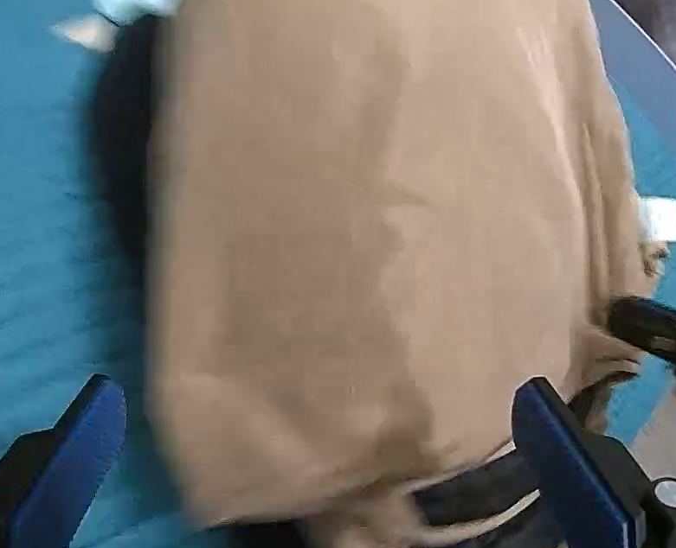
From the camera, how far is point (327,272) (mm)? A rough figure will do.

146 millimeters.

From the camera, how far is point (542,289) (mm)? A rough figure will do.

190 millimeters.

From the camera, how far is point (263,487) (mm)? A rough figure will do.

134 millimeters.

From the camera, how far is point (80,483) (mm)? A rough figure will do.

88 millimeters.

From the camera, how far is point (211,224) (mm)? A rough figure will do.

152 millimeters.

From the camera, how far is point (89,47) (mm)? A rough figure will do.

320 millimeters.

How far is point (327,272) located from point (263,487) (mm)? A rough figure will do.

62 millimeters.

